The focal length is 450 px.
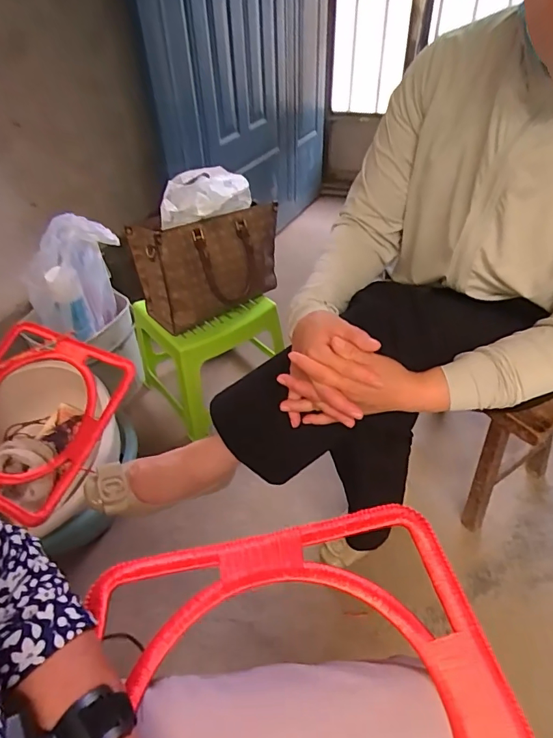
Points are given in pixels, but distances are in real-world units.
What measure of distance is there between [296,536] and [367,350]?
8.60 inches

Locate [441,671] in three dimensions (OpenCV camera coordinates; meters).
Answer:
(0.125, 0.229, 0.340)

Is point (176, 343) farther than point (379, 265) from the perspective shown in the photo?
Yes

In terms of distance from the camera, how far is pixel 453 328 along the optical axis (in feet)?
1.952

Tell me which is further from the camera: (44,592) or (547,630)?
(547,630)

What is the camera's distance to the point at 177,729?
33.4 cm

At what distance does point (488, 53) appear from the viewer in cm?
52.7

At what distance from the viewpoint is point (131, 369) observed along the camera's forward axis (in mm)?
887

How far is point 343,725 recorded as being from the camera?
0.322 m

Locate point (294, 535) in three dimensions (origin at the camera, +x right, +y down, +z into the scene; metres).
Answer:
(0.018, 0.168, 0.453)

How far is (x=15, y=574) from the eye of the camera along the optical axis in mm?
338

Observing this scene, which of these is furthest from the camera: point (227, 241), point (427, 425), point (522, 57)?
point (427, 425)

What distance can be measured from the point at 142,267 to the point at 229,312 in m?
0.233

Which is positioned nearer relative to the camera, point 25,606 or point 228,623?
point 25,606

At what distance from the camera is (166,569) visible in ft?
1.438

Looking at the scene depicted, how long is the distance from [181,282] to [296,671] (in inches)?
30.97

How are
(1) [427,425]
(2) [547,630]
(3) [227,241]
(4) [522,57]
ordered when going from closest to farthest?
(4) [522,57] → (2) [547,630] → (3) [227,241] → (1) [427,425]

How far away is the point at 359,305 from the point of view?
59.9 centimetres

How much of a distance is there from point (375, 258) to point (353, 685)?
0.532m

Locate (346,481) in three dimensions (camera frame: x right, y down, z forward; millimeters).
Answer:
(112, 181, 721)

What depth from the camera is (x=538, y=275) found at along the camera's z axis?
54.4 cm

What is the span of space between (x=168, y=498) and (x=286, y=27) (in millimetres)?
1508

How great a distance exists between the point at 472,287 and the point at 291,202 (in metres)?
1.863
